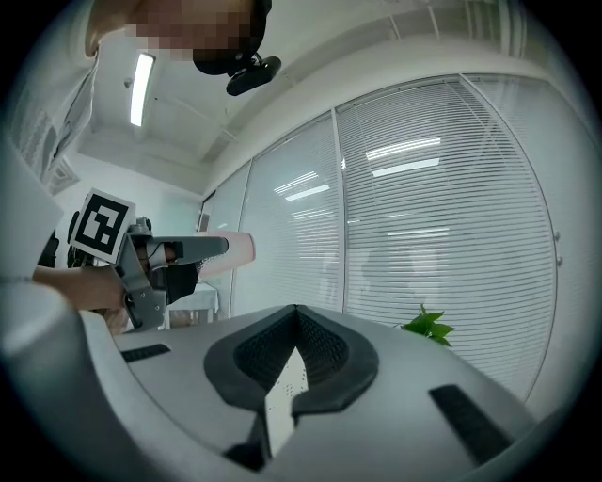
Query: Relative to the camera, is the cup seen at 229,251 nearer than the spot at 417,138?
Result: Yes.
